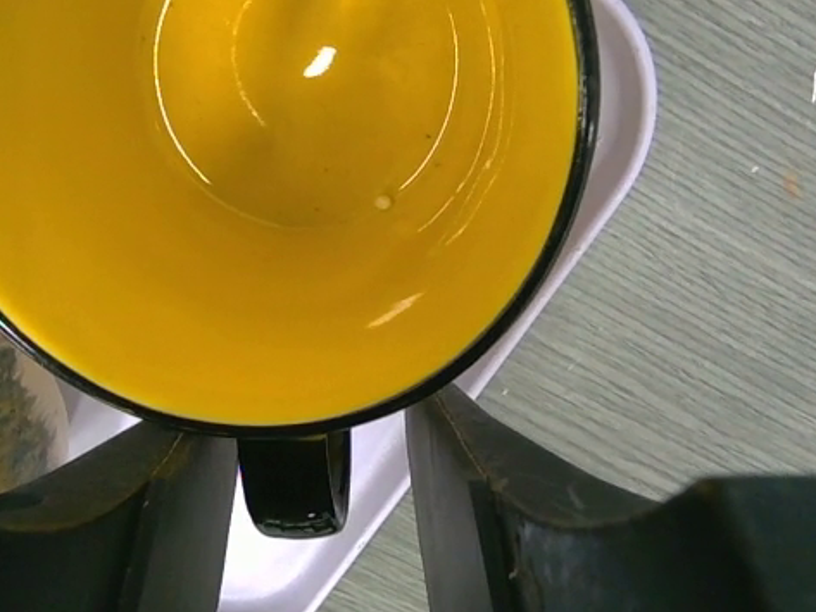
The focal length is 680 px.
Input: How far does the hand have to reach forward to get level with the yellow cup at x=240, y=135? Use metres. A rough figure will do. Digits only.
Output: 0.05
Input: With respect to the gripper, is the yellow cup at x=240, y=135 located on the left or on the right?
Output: left
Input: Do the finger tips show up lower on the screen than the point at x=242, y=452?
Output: no
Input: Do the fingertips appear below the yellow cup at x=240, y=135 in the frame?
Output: yes
